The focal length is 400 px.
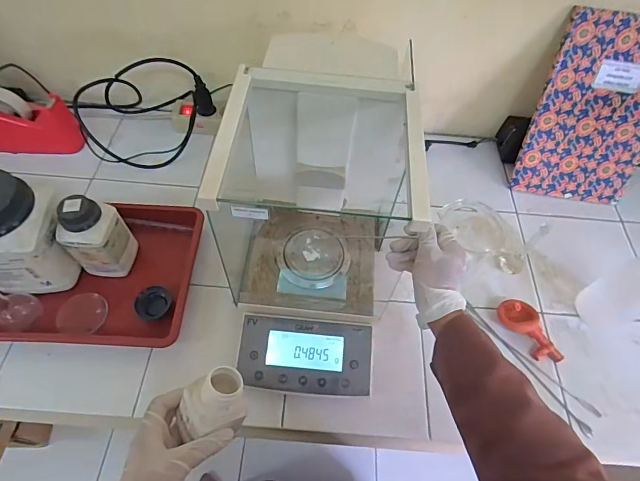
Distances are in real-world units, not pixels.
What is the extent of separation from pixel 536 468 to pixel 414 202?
9.68 inches

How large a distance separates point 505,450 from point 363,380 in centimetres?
22.1

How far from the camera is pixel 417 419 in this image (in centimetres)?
55.5

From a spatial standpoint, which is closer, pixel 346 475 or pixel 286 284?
pixel 286 284

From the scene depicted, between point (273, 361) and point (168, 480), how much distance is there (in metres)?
0.213

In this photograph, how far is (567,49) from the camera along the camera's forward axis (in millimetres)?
668

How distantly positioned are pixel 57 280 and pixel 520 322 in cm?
70.1

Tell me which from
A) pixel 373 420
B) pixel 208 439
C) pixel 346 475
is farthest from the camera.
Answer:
pixel 346 475

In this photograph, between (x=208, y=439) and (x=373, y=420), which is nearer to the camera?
(x=208, y=439)

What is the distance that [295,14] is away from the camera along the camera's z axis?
0.670m

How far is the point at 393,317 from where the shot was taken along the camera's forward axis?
2.058 feet

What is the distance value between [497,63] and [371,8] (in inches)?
10.54

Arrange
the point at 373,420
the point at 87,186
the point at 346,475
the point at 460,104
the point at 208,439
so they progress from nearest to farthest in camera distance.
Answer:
the point at 208,439
the point at 373,420
the point at 87,186
the point at 460,104
the point at 346,475

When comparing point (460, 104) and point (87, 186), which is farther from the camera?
point (460, 104)

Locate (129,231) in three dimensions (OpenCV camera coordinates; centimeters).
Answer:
(-30.4, -1.4, 63.6)

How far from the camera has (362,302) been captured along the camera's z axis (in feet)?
1.917

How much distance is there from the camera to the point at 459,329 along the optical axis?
414mm

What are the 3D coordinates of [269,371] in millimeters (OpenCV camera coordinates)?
(-70, 179, 546)

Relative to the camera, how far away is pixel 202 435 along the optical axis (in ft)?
1.276

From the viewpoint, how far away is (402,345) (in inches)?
24.09

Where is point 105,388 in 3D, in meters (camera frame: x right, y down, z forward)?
(-0.471, 0.325, 0.873)

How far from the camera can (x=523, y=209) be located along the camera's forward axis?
0.774 meters

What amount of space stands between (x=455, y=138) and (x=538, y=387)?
51.0 cm
